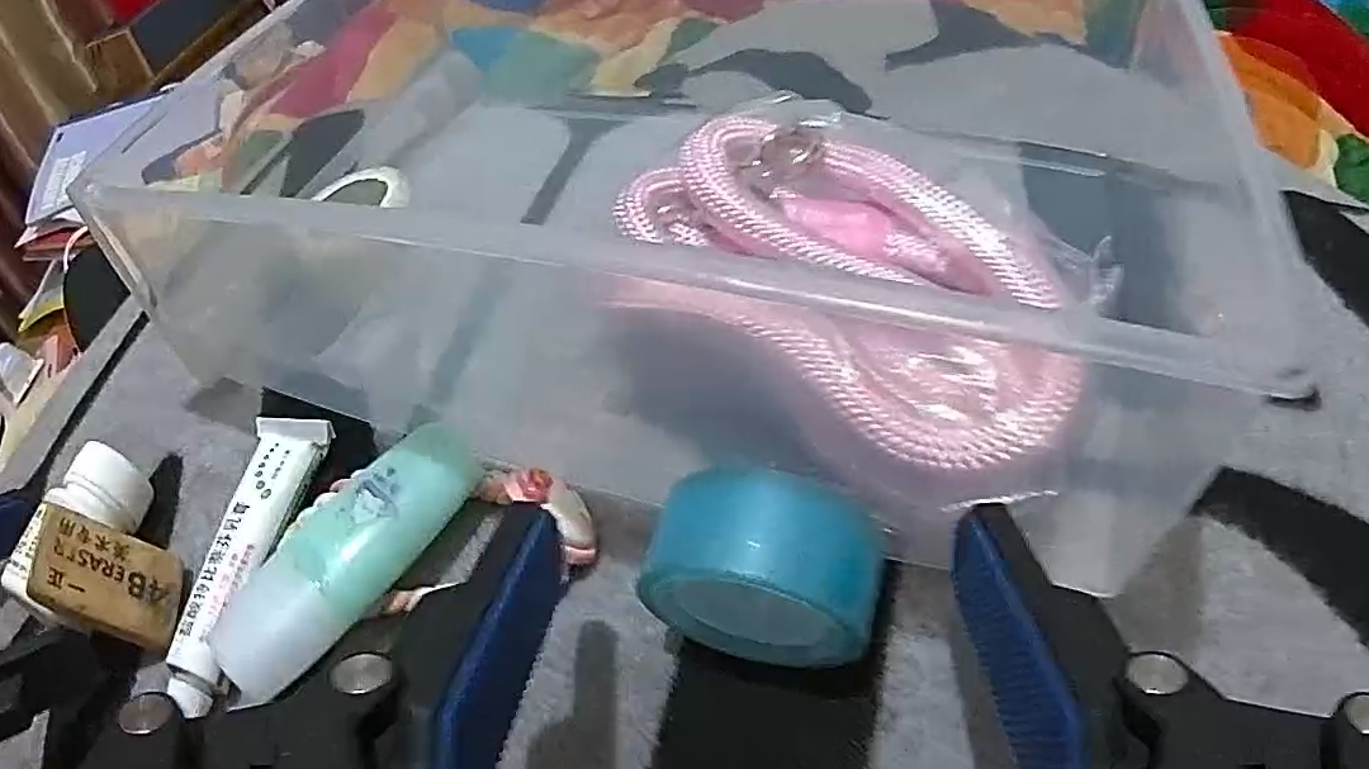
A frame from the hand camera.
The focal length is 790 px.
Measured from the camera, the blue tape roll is 11.0 cm away.
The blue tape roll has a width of 3.6 cm.
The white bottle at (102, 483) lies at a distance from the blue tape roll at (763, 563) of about 16.9 cm.
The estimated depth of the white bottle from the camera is 14.4 cm.
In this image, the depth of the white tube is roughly 16.4 cm.
